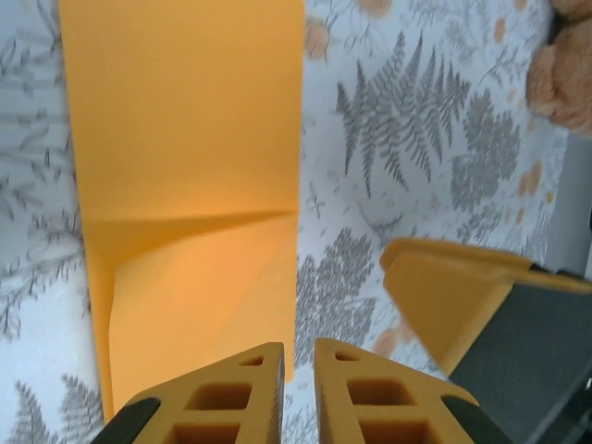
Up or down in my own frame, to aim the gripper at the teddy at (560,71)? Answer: up
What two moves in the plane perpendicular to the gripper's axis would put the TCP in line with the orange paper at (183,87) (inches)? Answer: left 1.7 in and up 2.3 in
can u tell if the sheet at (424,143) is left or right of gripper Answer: right
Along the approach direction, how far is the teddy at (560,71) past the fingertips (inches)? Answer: about 12.5 in
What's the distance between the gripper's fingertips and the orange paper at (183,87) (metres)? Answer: about 0.103 m
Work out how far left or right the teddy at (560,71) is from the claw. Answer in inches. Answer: right 10.2 in
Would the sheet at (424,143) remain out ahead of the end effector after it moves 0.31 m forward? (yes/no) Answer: no
